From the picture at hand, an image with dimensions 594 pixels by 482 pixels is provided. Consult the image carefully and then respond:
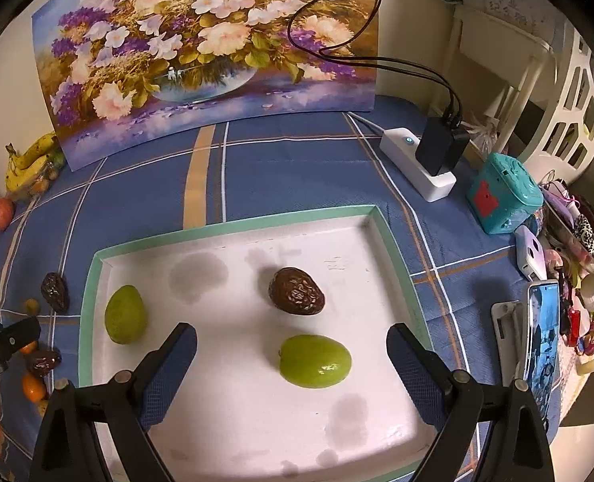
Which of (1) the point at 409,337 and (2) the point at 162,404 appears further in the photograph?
(1) the point at 409,337

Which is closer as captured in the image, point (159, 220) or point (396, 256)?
point (396, 256)

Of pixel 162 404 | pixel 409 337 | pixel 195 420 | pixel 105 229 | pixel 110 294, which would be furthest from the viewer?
pixel 105 229

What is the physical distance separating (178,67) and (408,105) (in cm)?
44.9

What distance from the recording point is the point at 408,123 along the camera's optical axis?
38.0 cm

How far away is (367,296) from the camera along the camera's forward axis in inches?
8.12

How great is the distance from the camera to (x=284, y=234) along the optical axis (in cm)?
23.6

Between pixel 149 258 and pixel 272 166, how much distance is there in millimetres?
178

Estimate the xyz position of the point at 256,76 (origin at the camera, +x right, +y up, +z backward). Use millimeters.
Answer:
(-60, 257, -314)

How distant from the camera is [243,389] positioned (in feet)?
0.531

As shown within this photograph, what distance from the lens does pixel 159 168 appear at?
29.5cm

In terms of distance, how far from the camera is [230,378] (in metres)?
0.166

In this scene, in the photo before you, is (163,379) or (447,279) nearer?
(163,379)

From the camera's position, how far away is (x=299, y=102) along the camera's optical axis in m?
0.357

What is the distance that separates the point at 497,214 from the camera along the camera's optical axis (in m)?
0.226

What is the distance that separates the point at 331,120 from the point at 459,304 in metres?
0.324

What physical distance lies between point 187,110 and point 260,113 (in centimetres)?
12.0

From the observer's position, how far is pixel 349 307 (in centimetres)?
20.1

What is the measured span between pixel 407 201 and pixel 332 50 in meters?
0.267

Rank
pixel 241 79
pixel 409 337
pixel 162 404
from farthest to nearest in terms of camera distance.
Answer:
pixel 241 79 → pixel 409 337 → pixel 162 404

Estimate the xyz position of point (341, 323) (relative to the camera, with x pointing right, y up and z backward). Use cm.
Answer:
(3.8, -6.8, -19.4)

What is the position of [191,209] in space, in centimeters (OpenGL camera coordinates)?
(-11.7, 3.7, -25.2)

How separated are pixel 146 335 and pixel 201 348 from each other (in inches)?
2.28
